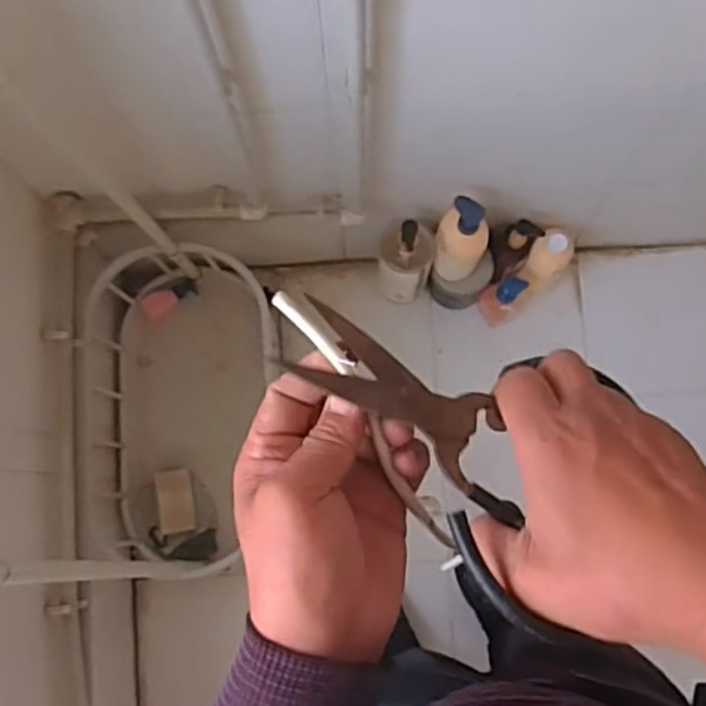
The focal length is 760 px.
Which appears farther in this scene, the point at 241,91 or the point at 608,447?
the point at 241,91

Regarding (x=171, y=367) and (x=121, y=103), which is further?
(x=171, y=367)

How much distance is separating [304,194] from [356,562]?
94.4cm

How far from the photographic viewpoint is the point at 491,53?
1090 mm

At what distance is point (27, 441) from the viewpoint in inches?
40.14

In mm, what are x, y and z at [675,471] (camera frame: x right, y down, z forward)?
(138, 52, 319)

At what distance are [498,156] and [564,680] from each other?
0.89 m

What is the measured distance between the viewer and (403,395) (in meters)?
0.36

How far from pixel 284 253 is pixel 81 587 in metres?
0.73

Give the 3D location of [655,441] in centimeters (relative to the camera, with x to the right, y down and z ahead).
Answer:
(13.4, 4.0, 33.2)

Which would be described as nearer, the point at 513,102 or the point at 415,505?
the point at 415,505

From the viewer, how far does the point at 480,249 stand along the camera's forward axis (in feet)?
4.32

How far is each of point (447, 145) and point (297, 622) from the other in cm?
101.5

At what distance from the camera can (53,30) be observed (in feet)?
2.85

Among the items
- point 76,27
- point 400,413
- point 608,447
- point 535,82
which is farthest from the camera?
point 535,82

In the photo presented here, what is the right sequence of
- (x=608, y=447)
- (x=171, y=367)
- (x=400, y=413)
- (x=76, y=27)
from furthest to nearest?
(x=171, y=367) → (x=76, y=27) → (x=400, y=413) → (x=608, y=447)

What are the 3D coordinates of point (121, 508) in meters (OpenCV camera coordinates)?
(-0.431, 0.295, 1.413)

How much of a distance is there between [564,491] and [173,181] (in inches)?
36.45

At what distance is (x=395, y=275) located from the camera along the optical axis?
4.570 feet

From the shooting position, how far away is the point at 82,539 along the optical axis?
1.15 m

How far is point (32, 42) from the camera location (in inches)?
34.67

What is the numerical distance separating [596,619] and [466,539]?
0.06 meters

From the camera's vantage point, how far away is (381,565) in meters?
0.35
